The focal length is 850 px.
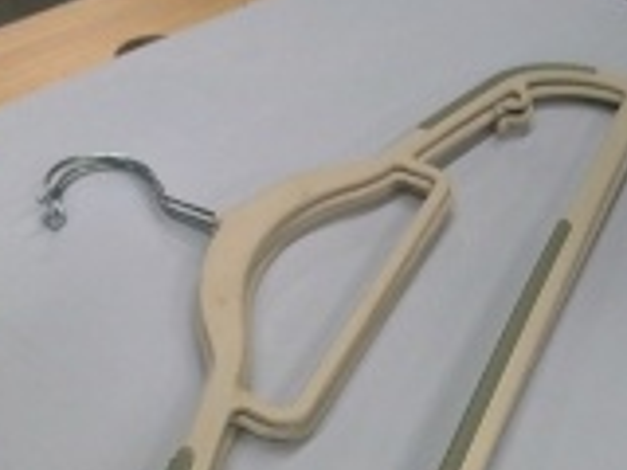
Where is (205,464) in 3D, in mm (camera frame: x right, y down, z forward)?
(-35, 74, 268)

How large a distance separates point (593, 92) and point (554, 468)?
0.235 metres

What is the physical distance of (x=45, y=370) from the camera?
296 mm

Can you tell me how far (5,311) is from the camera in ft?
1.027

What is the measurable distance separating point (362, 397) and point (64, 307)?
0.386 feet

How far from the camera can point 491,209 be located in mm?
392

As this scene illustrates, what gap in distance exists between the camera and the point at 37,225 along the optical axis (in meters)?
0.349

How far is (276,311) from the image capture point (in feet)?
1.083

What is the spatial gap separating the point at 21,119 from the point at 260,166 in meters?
0.119

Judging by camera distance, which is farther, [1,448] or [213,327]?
[213,327]

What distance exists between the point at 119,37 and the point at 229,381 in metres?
0.284

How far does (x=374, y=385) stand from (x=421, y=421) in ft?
0.068

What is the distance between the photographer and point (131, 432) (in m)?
0.282

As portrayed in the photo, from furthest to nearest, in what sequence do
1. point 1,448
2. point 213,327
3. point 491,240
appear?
point 491,240, point 213,327, point 1,448

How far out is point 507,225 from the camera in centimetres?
38.5

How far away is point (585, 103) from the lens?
0.465 meters

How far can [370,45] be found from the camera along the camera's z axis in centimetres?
48.5

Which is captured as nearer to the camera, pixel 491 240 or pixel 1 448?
pixel 1 448

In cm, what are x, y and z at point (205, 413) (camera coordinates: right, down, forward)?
(-3.7, 6.0, 28.2)

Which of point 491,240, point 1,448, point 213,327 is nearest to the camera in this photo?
point 1,448

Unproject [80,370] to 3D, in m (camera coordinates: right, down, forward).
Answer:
(-0.085, 0.049, 0.298)

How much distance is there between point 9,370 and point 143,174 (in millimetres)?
120
